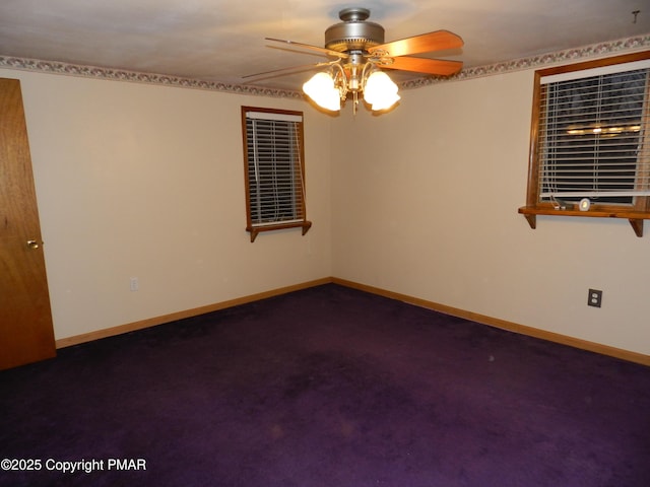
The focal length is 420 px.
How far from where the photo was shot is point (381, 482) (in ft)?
6.75

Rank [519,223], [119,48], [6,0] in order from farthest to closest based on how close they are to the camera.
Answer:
[519,223]
[119,48]
[6,0]

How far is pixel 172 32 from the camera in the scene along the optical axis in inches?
106

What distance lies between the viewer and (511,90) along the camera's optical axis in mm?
3623

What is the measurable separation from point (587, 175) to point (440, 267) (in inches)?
61.8

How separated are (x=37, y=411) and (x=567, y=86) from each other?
14.7 feet

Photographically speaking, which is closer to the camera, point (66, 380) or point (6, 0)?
point (6, 0)

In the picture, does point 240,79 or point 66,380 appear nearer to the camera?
point 66,380

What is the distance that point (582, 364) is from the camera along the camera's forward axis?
3.17 m

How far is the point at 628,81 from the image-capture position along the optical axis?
3059mm

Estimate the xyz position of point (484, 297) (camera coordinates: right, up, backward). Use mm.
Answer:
(1532, -520, -4039)

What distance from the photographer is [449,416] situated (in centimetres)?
257

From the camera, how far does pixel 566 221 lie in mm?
3441

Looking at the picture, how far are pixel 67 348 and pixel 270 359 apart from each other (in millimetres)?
1796

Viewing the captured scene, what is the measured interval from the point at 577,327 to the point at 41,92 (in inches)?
186

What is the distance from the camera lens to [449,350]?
347cm

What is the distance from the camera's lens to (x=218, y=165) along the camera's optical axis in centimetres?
443

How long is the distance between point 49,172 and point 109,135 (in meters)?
0.58

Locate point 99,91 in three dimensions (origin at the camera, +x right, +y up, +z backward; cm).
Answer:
(-193, 130, -361)

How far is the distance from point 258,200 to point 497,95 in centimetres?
267

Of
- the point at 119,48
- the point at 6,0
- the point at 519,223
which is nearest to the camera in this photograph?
the point at 6,0

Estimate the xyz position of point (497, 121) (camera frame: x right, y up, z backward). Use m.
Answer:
(1.53, 1.09, -3.76)

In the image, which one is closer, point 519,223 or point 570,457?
point 570,457
